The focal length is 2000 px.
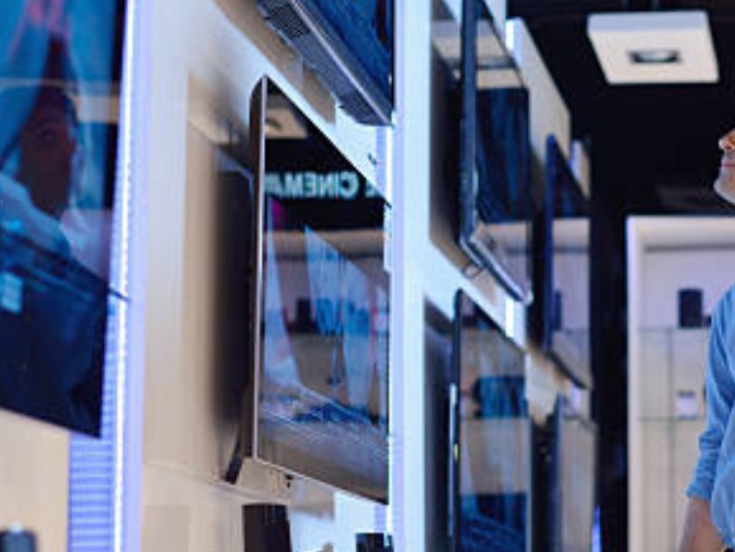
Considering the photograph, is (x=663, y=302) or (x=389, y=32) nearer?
(x=389, y=32)

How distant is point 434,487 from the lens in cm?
460

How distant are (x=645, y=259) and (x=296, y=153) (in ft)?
18.7

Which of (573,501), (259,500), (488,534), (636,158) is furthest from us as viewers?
(636,158)

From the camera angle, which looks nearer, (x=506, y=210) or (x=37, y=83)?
(x=37, y=83)

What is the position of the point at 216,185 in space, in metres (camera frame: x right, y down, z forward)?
(-0.22, -0.13, 2.95)

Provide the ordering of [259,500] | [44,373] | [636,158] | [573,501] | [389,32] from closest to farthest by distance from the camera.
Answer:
[44,373] → [259,500] → [389,32] → [573,501] → [636,158]

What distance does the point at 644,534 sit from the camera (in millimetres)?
8454

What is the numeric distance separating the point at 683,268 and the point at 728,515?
5.80 meters

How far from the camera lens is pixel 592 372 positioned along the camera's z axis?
7.70 meters

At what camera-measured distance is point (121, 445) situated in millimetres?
2521

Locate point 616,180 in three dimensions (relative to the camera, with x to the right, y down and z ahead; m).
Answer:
(1.01, -0.39, 8.11)

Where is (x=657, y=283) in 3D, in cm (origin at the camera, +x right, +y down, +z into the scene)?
(127, 3, 870)

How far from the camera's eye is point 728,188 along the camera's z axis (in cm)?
335

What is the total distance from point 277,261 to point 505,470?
234 centimetres

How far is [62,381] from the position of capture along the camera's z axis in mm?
2239

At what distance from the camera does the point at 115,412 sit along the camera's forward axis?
8.32 feet

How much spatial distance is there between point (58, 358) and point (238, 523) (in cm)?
89

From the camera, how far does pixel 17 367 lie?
2088mm

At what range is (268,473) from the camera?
3.19 meters

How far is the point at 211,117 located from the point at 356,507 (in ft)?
3.46

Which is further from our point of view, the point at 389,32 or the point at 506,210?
the point at 506,210

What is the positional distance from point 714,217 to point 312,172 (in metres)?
5.10
